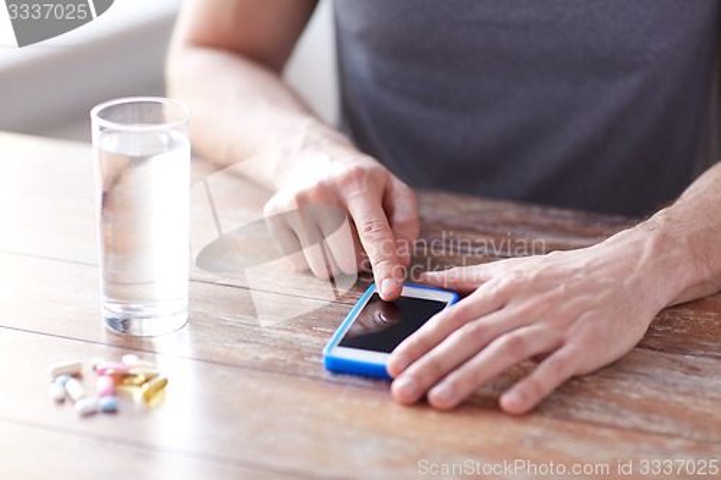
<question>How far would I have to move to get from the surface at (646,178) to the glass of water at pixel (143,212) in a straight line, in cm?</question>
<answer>58.6 cm</answer>
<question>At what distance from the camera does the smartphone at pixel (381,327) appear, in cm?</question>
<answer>92.0 cm</answer>
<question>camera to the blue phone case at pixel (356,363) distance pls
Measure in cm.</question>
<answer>88.2 cm</answer>
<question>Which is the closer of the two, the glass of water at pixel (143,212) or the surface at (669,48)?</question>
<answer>the glass of water at pixel (143,212)</answer>
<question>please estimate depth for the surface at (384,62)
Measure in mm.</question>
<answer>1355 mm</answer>
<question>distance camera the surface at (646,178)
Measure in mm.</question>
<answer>1331 mm</answer>
